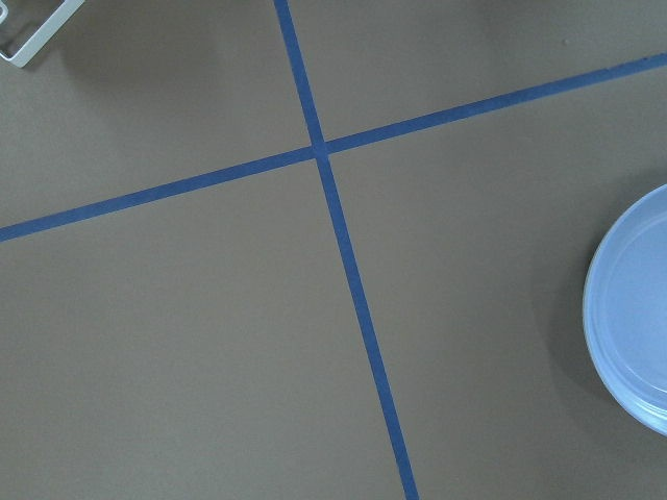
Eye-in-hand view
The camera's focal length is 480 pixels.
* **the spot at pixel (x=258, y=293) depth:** 37.3 centimetres
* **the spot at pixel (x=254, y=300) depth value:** 37.3 centimetres
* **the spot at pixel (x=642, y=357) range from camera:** 37.5 centimetres
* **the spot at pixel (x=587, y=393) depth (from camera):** 38.1 centimetres
